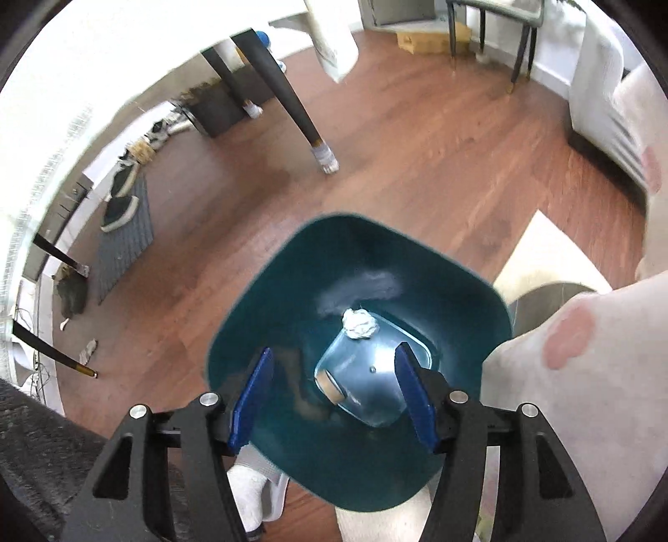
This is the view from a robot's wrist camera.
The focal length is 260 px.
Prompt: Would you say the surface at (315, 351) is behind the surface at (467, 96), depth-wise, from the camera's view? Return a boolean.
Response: False

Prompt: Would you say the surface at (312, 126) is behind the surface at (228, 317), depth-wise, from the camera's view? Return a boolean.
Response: True

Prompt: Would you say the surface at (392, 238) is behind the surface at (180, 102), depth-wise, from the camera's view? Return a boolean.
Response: False

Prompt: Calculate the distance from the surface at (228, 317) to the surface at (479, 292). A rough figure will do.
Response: 23 centimeters or so.

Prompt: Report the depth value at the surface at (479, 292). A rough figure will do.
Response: Somewhere near 20 centimeters.

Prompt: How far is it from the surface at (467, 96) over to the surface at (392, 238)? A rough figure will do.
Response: Roughly 94 centimeters in a straight line.

